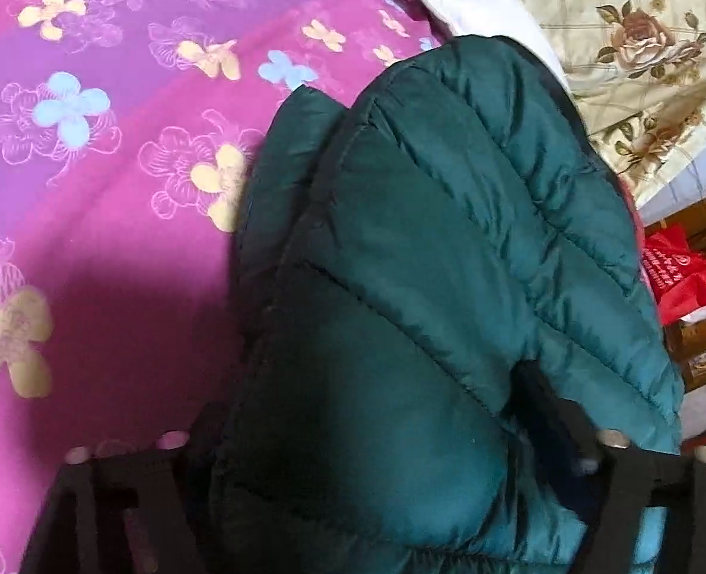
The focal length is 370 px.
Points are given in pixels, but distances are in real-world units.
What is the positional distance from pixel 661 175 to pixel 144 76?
102.7 cm

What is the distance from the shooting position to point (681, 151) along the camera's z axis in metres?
0.583

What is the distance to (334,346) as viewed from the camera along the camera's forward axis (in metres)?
0.076

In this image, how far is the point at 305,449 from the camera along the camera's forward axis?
0.065m

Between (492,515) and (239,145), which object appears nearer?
(492,515)

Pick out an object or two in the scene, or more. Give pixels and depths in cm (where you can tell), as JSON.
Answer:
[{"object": "cream rose-patterned quilt", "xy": [651, 18], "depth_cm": 43.0}, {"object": "dark green quilted puffer jacket", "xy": [455, 238]}]

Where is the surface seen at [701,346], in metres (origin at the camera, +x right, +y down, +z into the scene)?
(1.172, 0.232, 0.804)

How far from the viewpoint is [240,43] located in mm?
172

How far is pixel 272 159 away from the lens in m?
0.115

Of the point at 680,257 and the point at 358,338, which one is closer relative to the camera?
the point at 358,338

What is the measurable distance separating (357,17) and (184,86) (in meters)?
0.219

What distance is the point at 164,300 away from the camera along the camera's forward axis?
0.375ft

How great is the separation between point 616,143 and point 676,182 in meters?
0.488

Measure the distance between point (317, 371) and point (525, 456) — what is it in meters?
0.062

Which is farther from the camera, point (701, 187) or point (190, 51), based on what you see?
point (701, 187)

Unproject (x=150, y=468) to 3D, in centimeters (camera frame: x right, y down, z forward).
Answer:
(-4.4, 3.8, 6.1)

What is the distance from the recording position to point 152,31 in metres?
0.136

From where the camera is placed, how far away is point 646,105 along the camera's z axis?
24.16 inches
